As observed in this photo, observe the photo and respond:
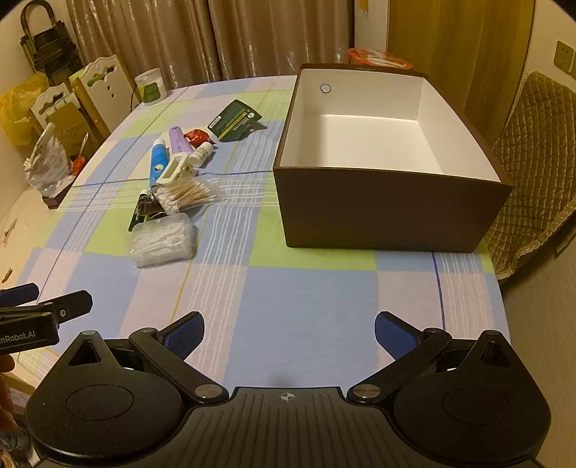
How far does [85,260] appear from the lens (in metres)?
0.347

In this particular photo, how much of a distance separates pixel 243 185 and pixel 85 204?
13.88 inches

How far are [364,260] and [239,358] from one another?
0.582ft

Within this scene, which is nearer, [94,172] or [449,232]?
[449,232]

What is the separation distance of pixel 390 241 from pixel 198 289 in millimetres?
232

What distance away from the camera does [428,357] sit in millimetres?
70

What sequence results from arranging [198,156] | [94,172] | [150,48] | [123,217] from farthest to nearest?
[150,48], [94,172], [198,156], [123,217]

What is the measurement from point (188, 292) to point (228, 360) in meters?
0.098

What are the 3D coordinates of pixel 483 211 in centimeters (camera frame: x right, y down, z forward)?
(21.1, -4.1, 23.2)

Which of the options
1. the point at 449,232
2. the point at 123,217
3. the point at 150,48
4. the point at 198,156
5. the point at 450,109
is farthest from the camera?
the point at 150,48

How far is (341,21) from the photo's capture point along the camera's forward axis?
1.064m

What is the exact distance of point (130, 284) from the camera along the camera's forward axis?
31.5 cm

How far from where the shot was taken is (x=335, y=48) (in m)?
1.227

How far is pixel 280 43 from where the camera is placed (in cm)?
127.3

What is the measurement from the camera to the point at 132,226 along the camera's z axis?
1.221 ft

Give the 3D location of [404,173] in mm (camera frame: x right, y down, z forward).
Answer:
(104, -67, 215)

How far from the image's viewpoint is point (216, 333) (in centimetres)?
27.2

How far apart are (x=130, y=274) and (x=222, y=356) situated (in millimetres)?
180

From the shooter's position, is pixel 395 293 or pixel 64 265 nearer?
pixel 395 293

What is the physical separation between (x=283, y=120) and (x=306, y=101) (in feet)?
0.207

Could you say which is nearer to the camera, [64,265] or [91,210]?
[64,265]

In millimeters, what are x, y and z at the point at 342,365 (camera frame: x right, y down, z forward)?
(54, 113, 242)

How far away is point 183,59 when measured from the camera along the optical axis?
1.328m
